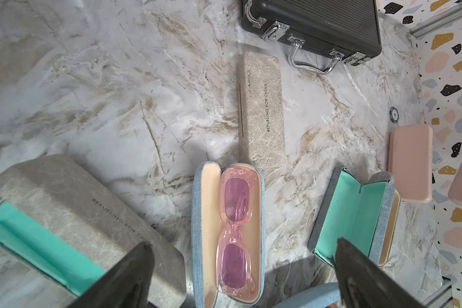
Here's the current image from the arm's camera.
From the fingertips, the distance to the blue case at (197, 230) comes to 13 cm.
